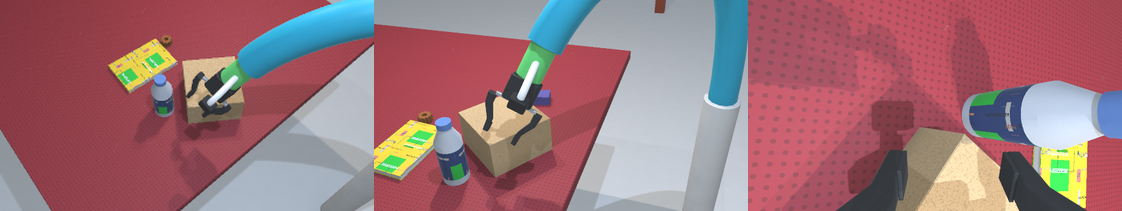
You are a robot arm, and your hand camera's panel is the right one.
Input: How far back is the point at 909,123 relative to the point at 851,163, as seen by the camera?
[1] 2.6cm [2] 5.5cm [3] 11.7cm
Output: 1
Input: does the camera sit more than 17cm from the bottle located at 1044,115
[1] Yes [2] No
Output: 2
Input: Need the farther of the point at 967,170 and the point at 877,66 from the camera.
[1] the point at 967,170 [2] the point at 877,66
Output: 2
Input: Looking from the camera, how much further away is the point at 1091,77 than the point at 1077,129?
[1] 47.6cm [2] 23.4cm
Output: 2
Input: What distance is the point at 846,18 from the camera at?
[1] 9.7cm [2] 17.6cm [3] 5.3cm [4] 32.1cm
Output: 2
